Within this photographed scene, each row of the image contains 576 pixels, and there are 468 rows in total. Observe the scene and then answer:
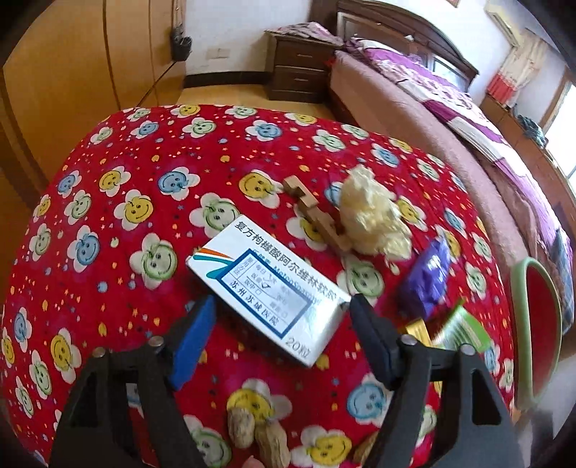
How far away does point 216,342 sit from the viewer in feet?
0.374

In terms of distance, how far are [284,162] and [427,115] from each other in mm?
936

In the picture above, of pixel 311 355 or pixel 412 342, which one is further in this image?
pixel 311 355

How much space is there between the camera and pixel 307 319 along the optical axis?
111mm

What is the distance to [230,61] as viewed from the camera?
127.0cm

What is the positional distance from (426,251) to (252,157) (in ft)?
0.568

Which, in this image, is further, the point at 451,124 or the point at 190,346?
the point at 451,124

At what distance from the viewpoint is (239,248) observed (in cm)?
12.4

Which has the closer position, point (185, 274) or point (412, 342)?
point (412, 342)

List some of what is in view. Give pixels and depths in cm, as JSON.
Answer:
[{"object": "nightstand", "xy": [299, 68], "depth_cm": 117.2}, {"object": "purple wrapper", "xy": [428, 281], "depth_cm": 12.4}, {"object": "white medicine box", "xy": [266, 284], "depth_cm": 11.6}, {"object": "green wrapper", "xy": [464, 331], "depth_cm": 12.3}, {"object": "crumpled yellowish tissue", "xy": [371, 216], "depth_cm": 13.1}, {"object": "small yellow box", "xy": [418, 329], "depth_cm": 10.7}]

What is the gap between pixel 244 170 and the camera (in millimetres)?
184

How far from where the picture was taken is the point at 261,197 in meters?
0.172

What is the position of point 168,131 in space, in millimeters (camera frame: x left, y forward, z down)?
(132, 204, -120)

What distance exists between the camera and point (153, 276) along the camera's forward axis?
12.5 centimetres

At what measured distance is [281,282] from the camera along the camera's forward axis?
11.8 centimetres

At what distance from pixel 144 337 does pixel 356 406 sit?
137 mm

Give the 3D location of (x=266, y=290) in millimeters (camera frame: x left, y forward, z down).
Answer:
(10, 115, 28)

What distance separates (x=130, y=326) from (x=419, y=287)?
0.613ft
